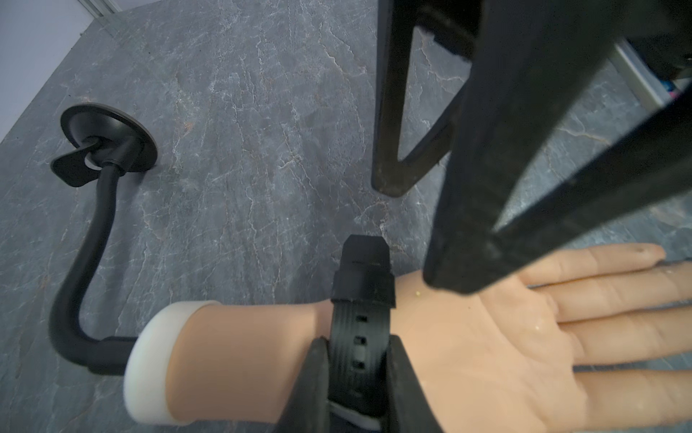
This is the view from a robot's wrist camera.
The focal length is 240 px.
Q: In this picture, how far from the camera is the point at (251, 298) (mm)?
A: 174 mm
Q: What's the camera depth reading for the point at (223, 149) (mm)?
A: 241 mm
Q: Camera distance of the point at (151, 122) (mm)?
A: 283 mm
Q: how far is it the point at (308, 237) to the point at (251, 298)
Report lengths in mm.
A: 57 mm
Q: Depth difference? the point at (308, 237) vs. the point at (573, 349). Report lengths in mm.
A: 79 mm
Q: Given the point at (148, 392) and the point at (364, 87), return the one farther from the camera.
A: The point at (364, 87)
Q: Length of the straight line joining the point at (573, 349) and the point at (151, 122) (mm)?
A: 405 mm
